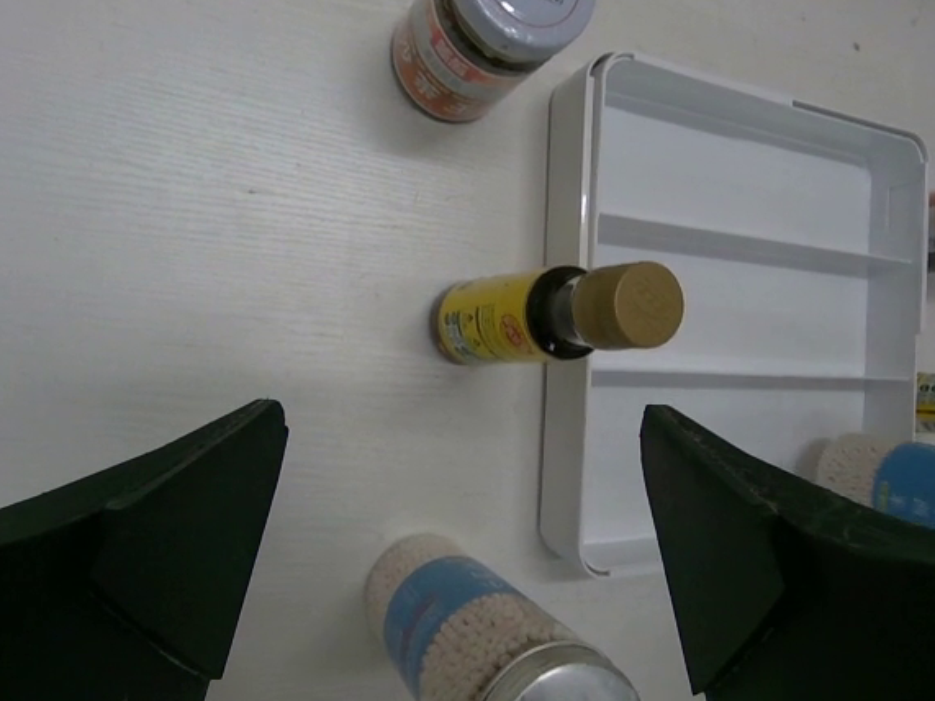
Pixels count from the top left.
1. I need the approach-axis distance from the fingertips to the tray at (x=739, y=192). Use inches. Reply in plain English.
About 10.0 inches.
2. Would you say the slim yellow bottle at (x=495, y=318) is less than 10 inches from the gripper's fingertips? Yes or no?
Yes
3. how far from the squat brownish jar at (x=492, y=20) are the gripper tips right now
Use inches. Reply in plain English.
Estimated at 6.6 inches.
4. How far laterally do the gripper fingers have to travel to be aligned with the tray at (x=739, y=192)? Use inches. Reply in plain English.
Probably 6.6 inches right.
